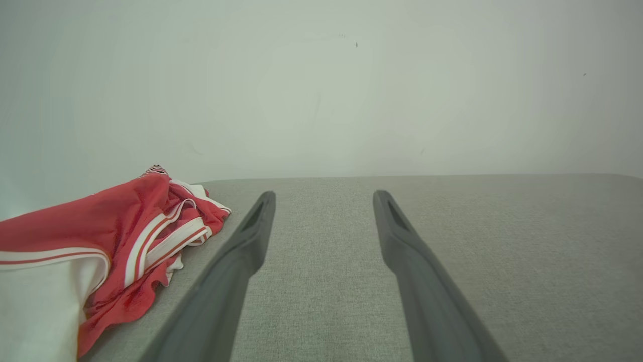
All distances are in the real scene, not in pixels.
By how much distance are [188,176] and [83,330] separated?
0.48 meters

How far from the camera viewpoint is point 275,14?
48.1 cm

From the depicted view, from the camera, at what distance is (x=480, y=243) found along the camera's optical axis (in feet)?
0.94

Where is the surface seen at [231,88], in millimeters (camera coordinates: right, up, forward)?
(-206, 234, 535)

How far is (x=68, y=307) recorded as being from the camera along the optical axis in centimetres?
18.1

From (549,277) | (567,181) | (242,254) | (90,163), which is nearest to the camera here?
(242,254)

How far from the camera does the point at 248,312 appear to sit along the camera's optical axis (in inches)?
8.66

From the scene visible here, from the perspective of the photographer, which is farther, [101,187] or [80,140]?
[101,187]

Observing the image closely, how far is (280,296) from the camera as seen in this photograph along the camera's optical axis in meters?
0.23

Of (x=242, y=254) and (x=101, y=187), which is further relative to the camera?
(x=101, y=187)

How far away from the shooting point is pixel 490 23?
0.50 m

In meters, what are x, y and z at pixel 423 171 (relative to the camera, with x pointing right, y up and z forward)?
(0.268, 0.054, 0.639)

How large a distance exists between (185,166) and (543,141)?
0.94 meters

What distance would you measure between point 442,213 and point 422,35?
1.328ft

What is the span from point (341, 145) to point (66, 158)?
0.71 meters

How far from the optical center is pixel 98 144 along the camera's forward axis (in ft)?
1.88

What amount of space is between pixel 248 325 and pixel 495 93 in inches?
27.19

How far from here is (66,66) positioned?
49.7 cm

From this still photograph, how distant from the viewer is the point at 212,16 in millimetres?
476

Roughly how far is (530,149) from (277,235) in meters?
0.71

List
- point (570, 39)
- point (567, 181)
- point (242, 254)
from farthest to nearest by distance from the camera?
point (570, 39), point (567, 181), point (242, 254)

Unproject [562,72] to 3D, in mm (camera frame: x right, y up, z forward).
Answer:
(575, 286, 541)

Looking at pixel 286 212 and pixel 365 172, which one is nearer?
pixel 286 212
